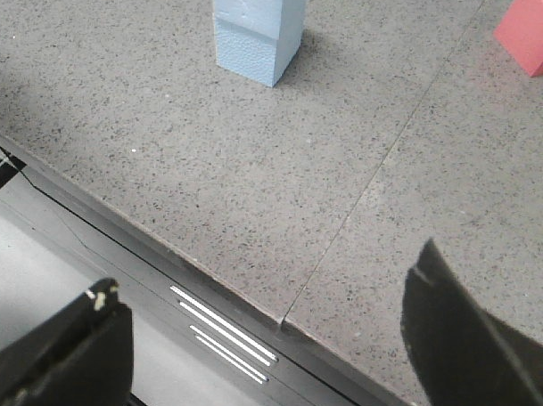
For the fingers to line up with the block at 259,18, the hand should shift two millimetres to the left.
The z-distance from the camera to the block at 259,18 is three hundred forty-two millimetres.
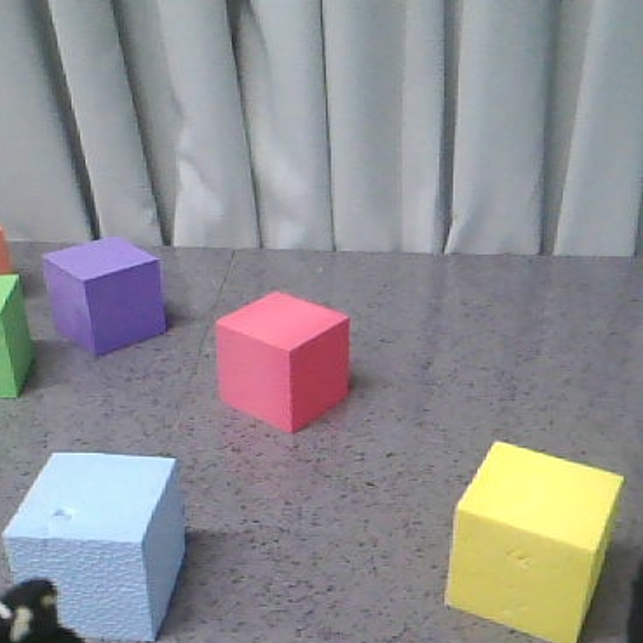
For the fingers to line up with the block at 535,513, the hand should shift eighty-five millimetres to the right.
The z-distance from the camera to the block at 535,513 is three hundred seventy-seven millimetres.
